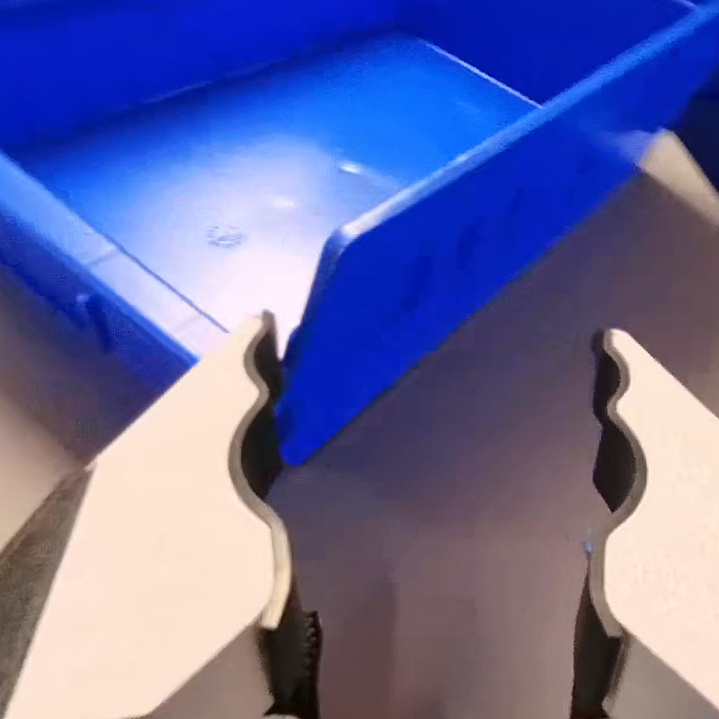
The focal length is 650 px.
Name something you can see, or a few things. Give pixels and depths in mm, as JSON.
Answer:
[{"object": "empty blue bin", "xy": [258, 149], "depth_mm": 303}]

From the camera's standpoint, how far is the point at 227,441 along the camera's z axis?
0.099m

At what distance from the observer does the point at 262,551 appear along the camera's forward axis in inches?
3.15

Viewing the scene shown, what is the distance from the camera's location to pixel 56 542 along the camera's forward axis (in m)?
0.084

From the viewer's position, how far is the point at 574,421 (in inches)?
8.99

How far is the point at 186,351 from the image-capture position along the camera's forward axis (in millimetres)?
159

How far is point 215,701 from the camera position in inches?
2.63

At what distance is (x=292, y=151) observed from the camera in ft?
1.003

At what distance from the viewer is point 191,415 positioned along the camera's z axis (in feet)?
0.345

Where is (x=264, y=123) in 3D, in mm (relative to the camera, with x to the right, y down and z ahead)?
(-41, -108, 317)
